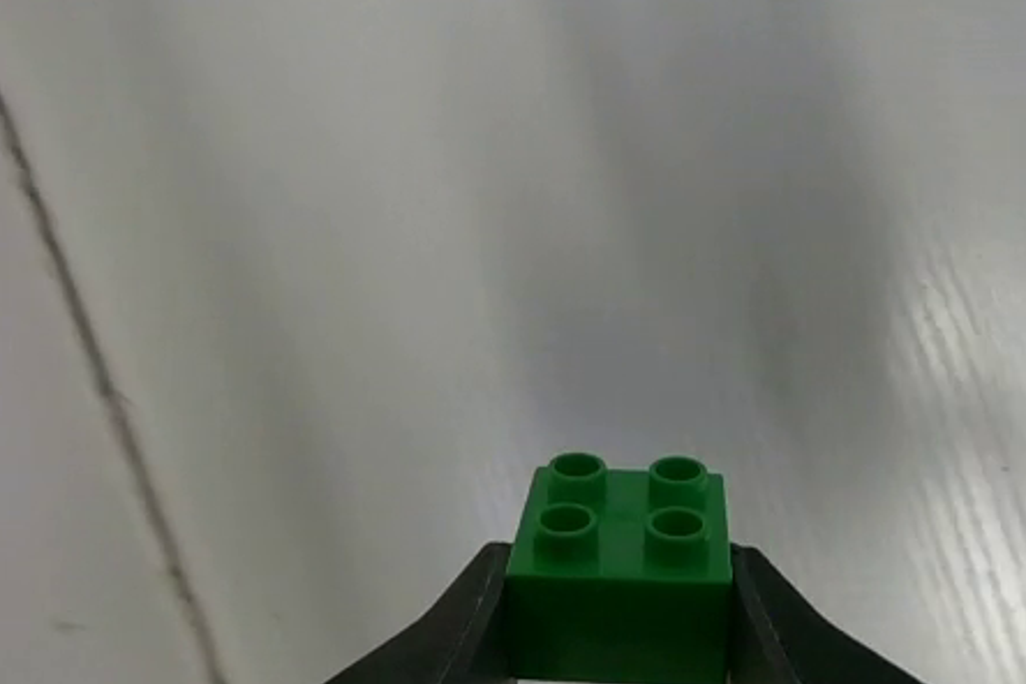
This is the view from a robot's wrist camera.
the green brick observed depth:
4.9 in
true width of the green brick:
1.2 in
